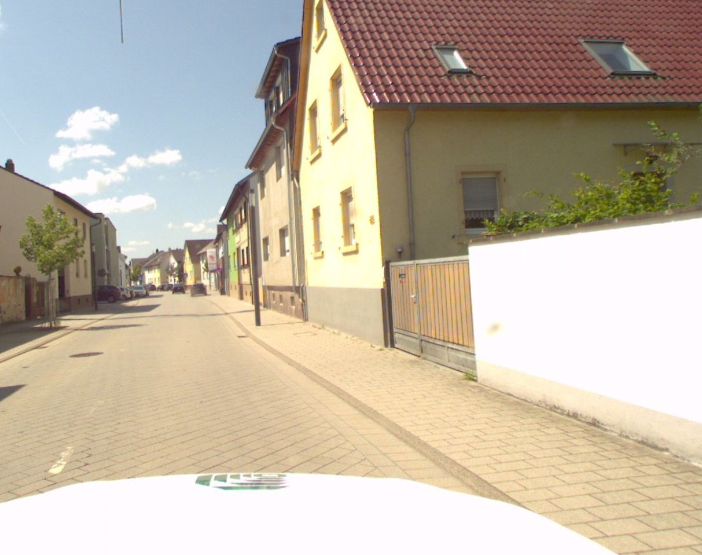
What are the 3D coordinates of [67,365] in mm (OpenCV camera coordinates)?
(-5597, 1734, 10294)

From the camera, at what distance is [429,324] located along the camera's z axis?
966cm

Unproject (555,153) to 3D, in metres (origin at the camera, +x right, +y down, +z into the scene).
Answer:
(4.24, -2.65, 13.17)

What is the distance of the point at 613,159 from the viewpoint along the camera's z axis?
1371 centimetres

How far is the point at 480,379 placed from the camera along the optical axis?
777 cm

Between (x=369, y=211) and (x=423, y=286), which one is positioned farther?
(x=369, y=211)

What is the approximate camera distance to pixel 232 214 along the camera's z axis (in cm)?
4463

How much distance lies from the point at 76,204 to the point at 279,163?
19167 millimetres

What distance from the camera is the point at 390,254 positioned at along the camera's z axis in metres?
11.8

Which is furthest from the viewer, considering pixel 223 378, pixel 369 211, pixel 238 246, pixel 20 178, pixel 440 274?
pixel 238 246

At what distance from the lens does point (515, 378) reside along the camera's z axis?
6969mm

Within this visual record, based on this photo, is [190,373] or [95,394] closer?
[95,394]

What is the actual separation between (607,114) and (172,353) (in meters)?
10.8

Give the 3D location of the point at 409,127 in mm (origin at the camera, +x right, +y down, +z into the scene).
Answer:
(1095, -2978, 11715)

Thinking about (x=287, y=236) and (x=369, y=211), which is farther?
(x=287, y=236)

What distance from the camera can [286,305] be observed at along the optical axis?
22.4 m

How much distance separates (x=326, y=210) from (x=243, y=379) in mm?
7991

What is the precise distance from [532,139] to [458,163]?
178 centimetres

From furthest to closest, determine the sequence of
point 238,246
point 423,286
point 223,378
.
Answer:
point 238,246 > point 423,286 > point 223,378

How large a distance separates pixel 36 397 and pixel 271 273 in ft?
58.5

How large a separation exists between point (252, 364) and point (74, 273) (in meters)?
30.4

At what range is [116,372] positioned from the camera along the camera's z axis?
29.9ft

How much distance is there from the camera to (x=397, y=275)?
37.2 ft
